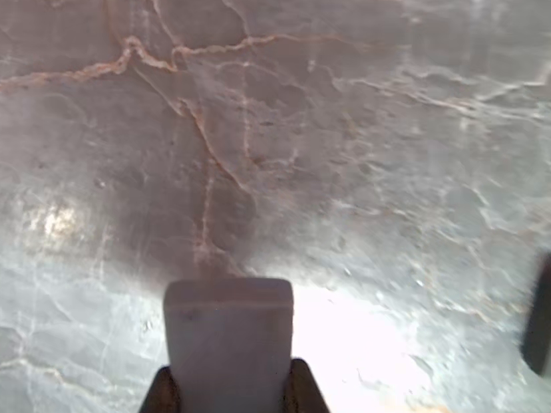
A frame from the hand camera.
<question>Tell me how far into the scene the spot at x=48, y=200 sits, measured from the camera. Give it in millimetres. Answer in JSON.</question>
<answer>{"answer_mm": 116}</answer>
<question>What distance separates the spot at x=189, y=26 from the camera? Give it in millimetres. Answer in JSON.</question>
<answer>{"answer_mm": 105}</answer>
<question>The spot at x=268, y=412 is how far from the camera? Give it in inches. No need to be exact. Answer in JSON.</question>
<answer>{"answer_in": 4}</answer>
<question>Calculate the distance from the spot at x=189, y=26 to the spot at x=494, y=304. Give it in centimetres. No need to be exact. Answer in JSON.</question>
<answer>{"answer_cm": 11}</answer>
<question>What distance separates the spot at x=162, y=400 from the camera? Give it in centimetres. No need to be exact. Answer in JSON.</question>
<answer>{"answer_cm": 9}</answer>
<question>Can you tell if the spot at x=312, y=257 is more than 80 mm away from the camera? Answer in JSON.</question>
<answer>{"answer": true}</answer>
